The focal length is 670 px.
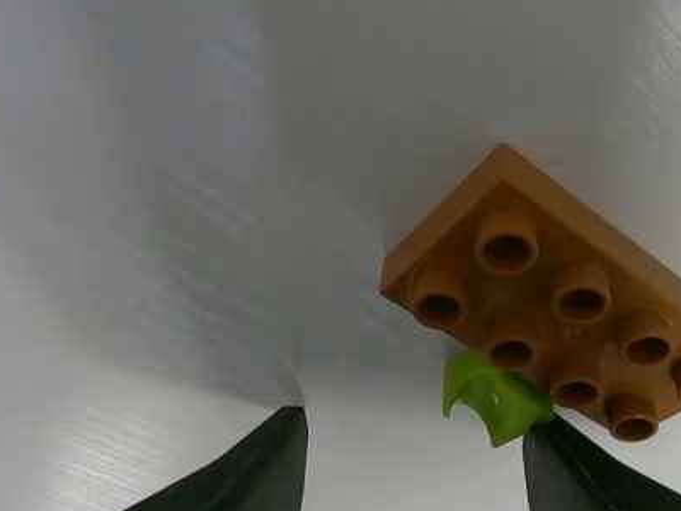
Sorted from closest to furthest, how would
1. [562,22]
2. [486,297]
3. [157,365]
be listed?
[562,22] → [486,297] → [157,365]

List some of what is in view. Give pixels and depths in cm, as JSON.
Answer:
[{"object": "orange-brown plate", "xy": [569, 312], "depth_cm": 10.1}]

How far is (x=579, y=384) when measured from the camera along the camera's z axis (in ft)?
0.39

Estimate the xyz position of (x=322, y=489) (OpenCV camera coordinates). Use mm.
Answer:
(-5, 63, 177)

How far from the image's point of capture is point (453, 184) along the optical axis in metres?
0.11

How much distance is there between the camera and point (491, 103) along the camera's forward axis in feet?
0.32

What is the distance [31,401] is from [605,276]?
137 mm

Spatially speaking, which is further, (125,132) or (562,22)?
(125,132)

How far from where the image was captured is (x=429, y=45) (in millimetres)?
93

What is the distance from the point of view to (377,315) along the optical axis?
129 millimetres

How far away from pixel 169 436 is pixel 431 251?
0.10 m

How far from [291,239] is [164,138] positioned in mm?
26

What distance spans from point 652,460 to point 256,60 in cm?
12.3

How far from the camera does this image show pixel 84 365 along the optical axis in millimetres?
154

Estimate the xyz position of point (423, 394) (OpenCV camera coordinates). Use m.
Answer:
(0.018, 0.030, 0.143)

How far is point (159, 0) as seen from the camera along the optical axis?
96 mm

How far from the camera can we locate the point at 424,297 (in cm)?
10.7

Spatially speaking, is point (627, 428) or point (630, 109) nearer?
point (630, 109)
